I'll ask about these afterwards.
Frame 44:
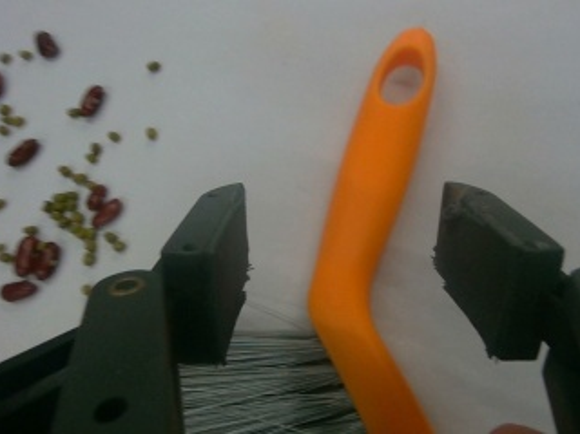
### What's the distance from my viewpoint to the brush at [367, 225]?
about 5.0 inches

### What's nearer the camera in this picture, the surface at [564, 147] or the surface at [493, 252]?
the surface at [493, 252]

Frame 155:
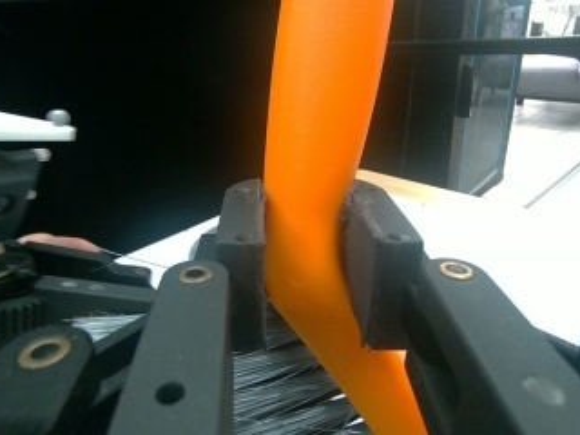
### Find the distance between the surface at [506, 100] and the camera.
about 82.2 inches

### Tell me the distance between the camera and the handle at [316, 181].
about 3.6 inches

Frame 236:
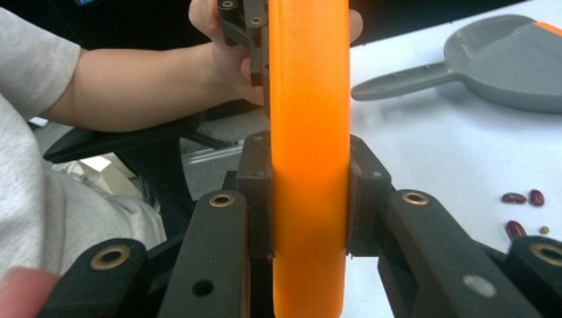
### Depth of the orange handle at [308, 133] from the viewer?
about 3.1 inches

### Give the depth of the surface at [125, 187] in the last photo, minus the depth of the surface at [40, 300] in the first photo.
41.6 inches

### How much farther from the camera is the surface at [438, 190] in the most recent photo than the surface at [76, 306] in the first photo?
3.1 inches

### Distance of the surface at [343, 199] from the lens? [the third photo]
about 3.3 inches

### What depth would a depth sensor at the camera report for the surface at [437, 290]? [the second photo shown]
about 2.6 inches

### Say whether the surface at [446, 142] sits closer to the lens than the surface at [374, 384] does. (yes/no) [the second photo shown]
no

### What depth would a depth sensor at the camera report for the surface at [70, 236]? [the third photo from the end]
about 6.5 inches

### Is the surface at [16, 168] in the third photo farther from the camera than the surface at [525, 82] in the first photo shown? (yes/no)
yes

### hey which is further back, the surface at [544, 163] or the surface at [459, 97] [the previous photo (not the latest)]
the surface at [544, 163]

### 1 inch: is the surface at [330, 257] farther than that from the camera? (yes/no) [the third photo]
yes

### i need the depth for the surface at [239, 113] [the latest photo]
about 60.1 inches

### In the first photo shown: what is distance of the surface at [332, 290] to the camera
about 4.8 inches

